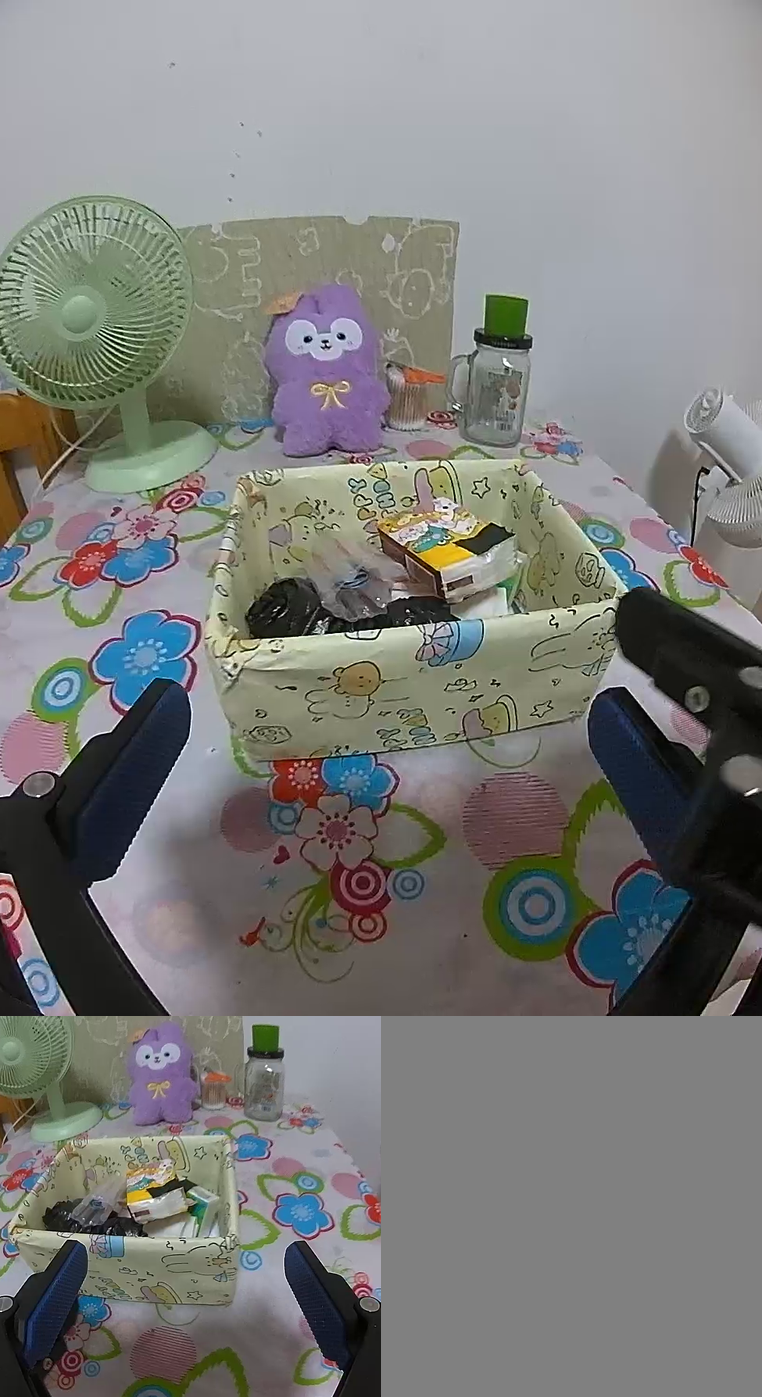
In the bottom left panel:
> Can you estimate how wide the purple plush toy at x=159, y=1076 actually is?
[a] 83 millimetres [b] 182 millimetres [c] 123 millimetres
c
